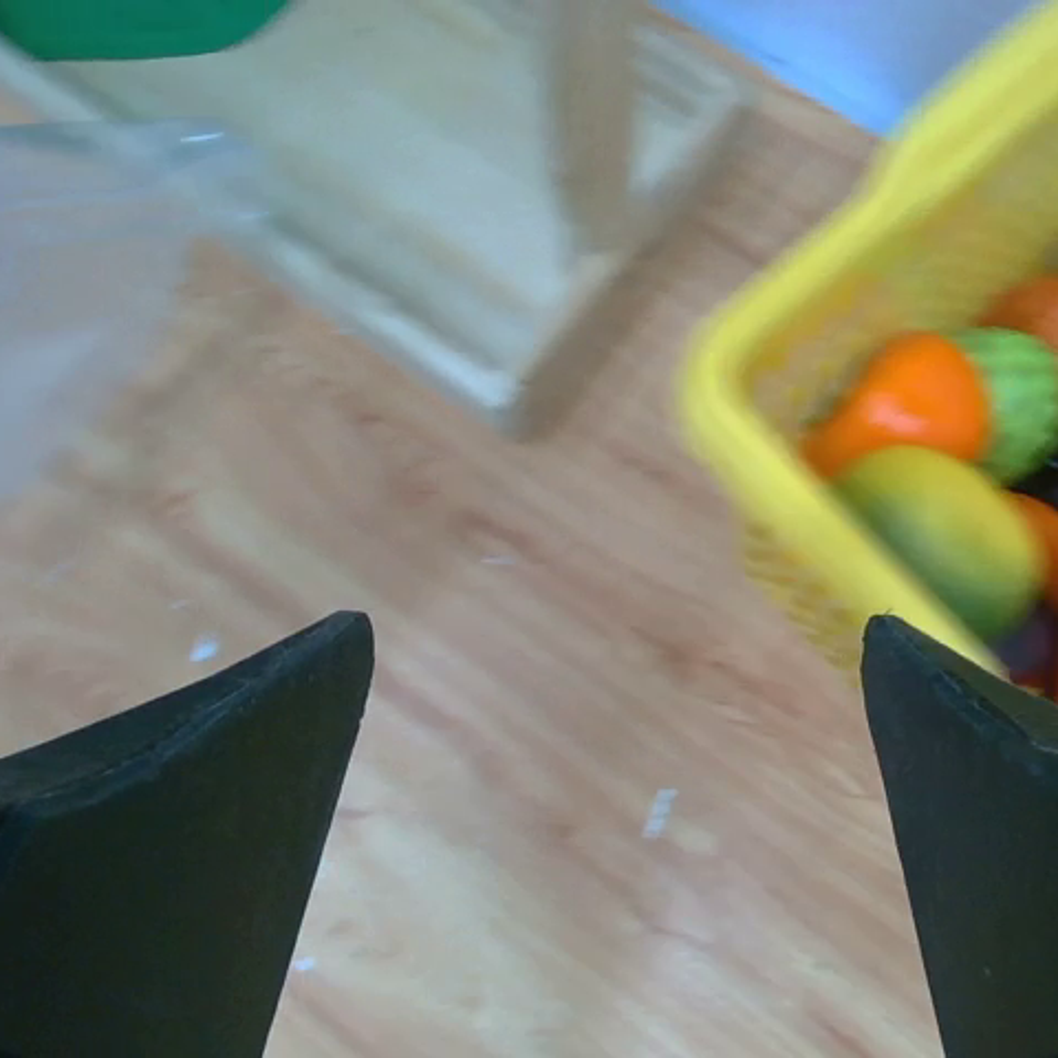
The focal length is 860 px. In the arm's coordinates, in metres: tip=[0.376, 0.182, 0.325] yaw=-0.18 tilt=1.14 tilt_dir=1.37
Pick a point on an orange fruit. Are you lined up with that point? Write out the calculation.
Orange fruit: pixel (918, 395)
Spot straight below the gripper: (616, 719)
Offset right in the image ≈ 0.117 m
Offset up in the image ≈ 0.117 m
Image right, in the arm's axes = (cos(yaw), sin(yaw)) = (cos(-0.18), sin(-0.18)) = (0.984, -0.179)
Image up, in the arm's axes = (-sin(yaw), cos(yaw)) = (0.179, 0.984)
Move = offset right · image right + offset up · image up = 0.117 · (0.984, -0.179) + 0.117 · (0.179, 0.984) = (0.136, 0.094) m
Target = tip + move = (0.376, 0.182) + (0.136, 0.094) = (0.512, 0.276) m
Distance to move = √(0.136² + 0.094²) = 0.165 m
Lined up (within 0.02 m)? 0.165 ≥ 0.02, so no
